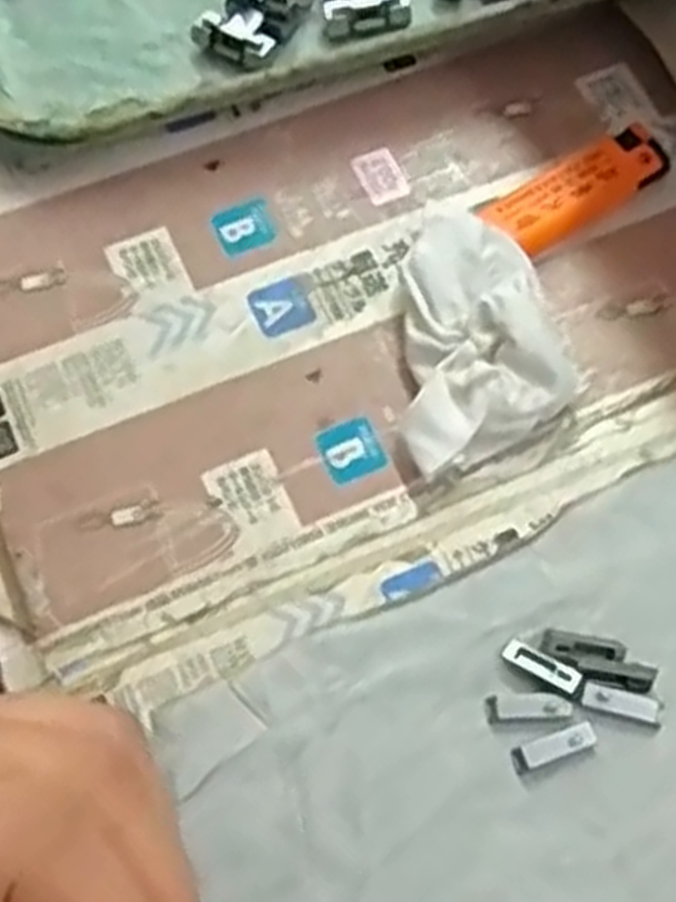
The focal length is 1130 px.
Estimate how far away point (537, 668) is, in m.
0.34
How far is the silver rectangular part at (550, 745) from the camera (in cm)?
33.7
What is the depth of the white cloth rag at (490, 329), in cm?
38.1
